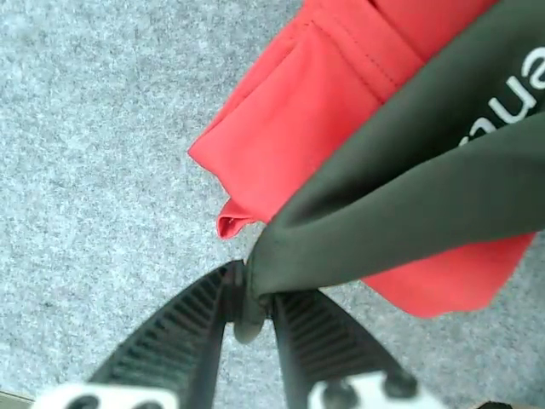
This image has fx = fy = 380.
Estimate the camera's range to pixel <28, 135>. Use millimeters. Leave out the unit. 216
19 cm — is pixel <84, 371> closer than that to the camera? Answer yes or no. no
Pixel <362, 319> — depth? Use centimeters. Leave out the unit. 22.3
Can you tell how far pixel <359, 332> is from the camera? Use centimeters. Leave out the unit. 9.6
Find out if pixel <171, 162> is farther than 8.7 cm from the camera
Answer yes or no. yes
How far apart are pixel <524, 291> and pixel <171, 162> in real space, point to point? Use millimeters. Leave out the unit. 203
